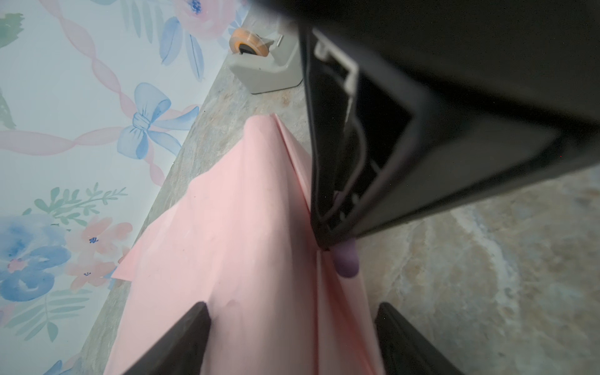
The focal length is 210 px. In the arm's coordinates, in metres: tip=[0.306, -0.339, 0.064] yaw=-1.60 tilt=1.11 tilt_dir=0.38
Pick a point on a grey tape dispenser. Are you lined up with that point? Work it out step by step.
Grey tape dispenser: pixel (264, 70)
Going straight down, the gripper lands at: (296, 309)
Gap right in the image ≈ -0.057 m
Gap up in the image ≈ 0.232 m
Image right, in the arm's axes = (cos(yaw), sin(yaw)) = (cos(-1.60), sin(-1.60)) = (-0.029, -1.000)
Image up, in the arm's axes = (-sin(yaw), cos(yaw)) = (1.000, -0.029)
Move = gap right × image right + gap up × image up = -0.057 × (-0.029, -1.000) + 0.232 × (1.000, -0.029) = (0.234, 0.050) m
Goal = tip + move = (0.306, -0.339) + (0.234, 0.050) = (0.540, -0.289) m
Length of the move = √(0.234² + 0.050²) = 0.239 m
Lined up (within 0.02 m)? 0.239 ≥ 0.02, so no
